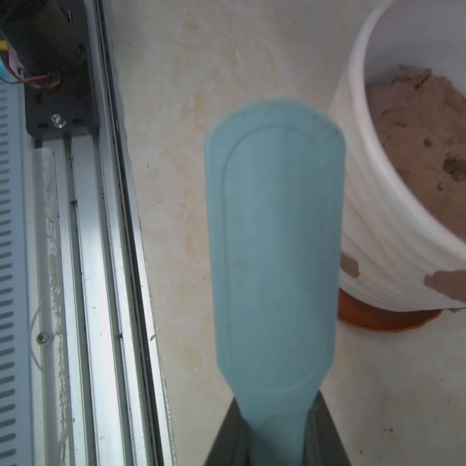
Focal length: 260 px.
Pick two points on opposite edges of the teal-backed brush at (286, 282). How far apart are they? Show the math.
Actual size ≈ 3.3 cm
Endpoints: (211, 282), (338, 282)
Apparent size = 338 - 211 = 127 px
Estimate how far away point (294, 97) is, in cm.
34.1
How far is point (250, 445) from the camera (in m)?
0.07
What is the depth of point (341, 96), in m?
0.15
